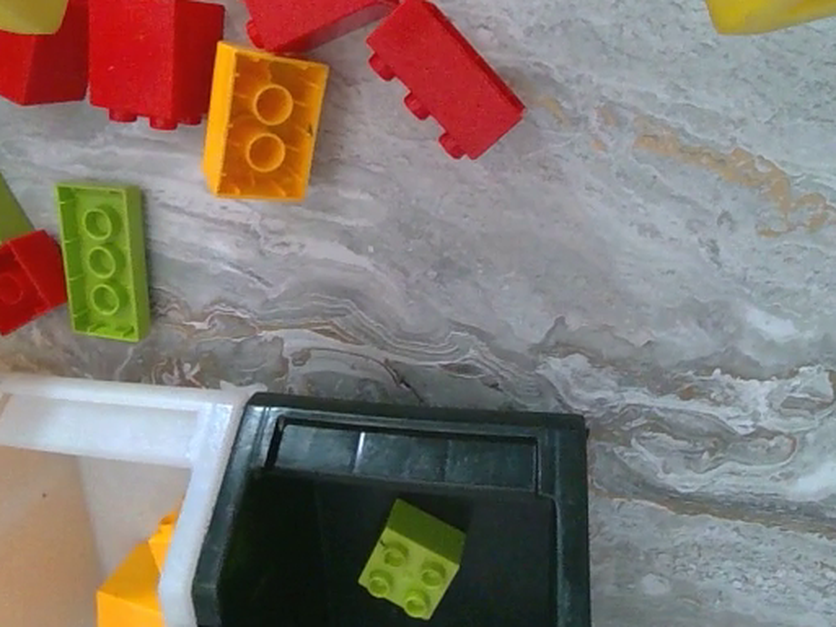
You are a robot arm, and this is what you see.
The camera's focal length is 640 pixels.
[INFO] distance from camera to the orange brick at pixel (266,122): 21 cm
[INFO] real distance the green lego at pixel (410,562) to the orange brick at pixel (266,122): 17 cm
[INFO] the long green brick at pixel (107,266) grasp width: 3 cm
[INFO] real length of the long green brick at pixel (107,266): 6 cm
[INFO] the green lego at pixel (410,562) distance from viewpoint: 25 cm
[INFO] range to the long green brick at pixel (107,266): 26 cm
